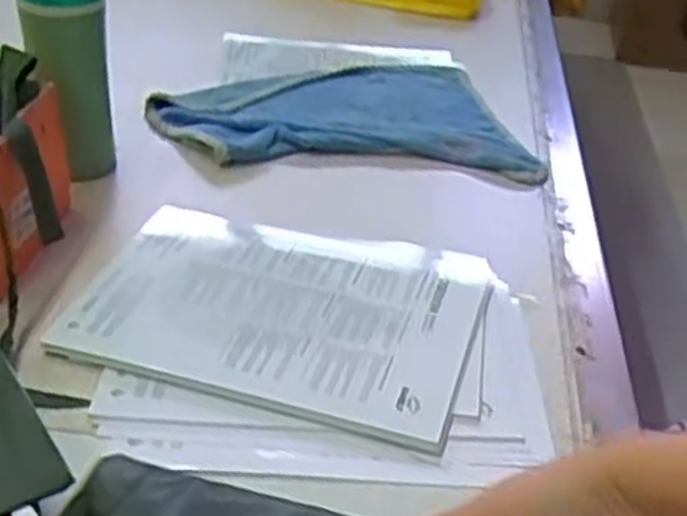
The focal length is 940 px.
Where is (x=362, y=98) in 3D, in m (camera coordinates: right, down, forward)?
(0.020, -0.173, 1.027)

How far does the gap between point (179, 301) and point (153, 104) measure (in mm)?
338

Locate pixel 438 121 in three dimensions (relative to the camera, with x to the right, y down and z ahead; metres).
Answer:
(0.102, -0.146, 1.009)

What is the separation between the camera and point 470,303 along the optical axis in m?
0.725

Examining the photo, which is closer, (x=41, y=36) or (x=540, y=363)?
(x=540, y=363)

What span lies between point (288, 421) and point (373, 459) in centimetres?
6.2

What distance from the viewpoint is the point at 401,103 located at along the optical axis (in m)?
1.032

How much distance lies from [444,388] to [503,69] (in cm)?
78.3

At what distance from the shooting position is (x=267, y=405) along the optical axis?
0.625m

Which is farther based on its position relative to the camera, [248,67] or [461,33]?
[461,33]

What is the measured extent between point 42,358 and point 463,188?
17.33 inches

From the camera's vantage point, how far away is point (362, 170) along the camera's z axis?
3.084 feet

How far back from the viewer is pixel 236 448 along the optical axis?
601 millimetres

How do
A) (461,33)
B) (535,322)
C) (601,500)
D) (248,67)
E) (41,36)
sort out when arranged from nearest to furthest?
(601,500) → (535,322) → (41,36) → (248,67) → (461,33)

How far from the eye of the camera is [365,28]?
4.408ft

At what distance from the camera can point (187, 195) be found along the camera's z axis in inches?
36.43

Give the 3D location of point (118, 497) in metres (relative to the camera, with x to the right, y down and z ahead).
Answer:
(-0.101, 0.108, 0.430)

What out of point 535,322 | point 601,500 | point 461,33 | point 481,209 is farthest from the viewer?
point 461,33

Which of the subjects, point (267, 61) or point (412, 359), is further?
point (267, 61)

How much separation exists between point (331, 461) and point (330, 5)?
2.934ft

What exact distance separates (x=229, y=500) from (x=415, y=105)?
676 millimetres

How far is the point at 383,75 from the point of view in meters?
1.088

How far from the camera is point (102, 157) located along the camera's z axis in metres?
0.873
